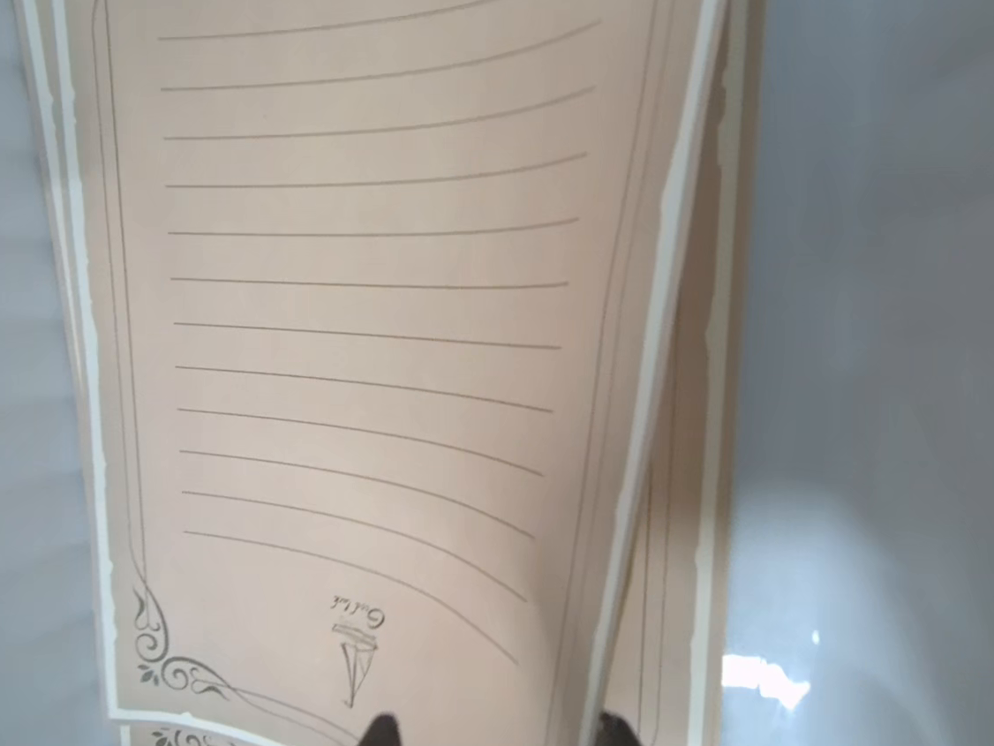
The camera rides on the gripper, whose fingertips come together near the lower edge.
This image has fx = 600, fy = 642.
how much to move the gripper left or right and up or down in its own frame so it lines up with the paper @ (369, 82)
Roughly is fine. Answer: Left 32 mm / up 88 mm.
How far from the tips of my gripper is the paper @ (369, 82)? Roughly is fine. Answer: 134 mm.
